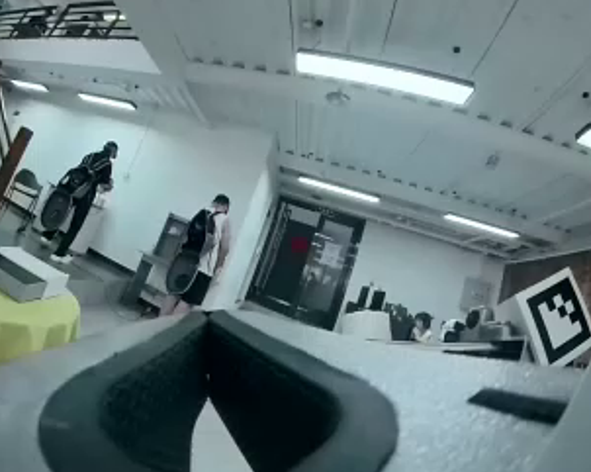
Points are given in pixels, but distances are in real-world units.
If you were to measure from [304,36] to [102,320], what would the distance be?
10.444ft

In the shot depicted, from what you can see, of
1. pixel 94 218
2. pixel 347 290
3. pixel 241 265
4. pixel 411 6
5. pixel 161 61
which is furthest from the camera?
pixel 347 290

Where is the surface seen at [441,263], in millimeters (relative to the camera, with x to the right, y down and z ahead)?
(3011, 627, 6330)

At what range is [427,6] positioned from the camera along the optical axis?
159.2cm

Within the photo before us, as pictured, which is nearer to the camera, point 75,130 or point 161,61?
point 161,61

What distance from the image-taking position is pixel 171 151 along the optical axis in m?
3.92

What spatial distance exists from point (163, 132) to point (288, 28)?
9.084ft

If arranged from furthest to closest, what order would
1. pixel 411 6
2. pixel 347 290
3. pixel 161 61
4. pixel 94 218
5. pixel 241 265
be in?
pixel 347 290 > pixel 241 265 > pixel 94 218 > pixel 161 61 > pixel 411 6

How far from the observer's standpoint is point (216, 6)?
6.205 ft

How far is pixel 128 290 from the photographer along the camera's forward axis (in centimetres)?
327.2

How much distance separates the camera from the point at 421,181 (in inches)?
173.65

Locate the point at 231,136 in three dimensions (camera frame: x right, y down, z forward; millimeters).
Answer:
(-864, -1412, 3979)

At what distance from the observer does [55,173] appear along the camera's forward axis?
12.533 feet

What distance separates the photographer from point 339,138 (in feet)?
12.38

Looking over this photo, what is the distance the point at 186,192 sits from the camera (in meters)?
3.87

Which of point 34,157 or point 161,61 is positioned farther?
point 34,157

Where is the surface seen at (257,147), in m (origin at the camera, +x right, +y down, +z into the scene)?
(-0.495, -1.210, 3.970)

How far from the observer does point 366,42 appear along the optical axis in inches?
80.16

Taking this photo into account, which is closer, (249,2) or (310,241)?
(249,2)

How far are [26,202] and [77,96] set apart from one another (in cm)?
223.2

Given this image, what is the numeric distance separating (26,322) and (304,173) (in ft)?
14.95

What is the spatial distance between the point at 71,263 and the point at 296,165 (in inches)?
141.33

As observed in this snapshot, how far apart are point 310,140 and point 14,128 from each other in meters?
5.84
